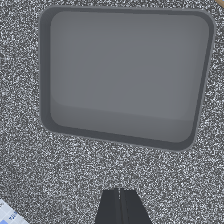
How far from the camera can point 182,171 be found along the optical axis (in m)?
0.411

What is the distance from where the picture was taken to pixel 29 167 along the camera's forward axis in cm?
48.0

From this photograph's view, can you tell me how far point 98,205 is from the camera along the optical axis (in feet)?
1.524

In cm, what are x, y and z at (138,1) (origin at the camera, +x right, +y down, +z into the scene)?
(4.0, -16.8, 36.4)

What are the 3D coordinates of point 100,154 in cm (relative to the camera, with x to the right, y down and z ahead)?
(-2.2, 7.9, 43.7)

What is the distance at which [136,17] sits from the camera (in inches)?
14.45

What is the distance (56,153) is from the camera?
0.458 meters

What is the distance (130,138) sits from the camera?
40.0 cm

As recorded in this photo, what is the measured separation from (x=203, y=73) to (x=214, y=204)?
23.2cm

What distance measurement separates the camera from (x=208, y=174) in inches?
15.82

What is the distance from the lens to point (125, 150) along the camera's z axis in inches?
16.73

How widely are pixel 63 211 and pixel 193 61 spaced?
38.7 centimetres
